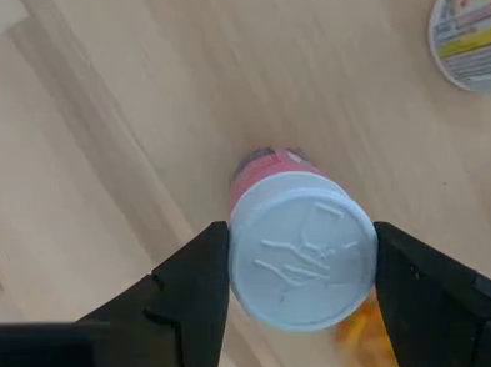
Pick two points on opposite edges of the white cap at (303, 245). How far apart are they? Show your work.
Physical size ≈ 3.9 cm
Opposite edges: (303, 172), (303, 330)
Size in pixels = 330 − 172 = 158 px
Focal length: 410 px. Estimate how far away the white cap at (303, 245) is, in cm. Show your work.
Depth = focal length × physical size ÷ size in pixels = 410 × 3.9 ÷ 158 = 10.1 cm
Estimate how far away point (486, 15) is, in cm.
13.0
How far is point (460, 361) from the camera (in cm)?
6.5
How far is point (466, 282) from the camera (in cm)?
7.1
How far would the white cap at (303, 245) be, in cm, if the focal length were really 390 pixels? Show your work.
Depth = focal length × physical size ÷ size in pixels = 390 × 3.9 ÷ 158 = 9.6 cm
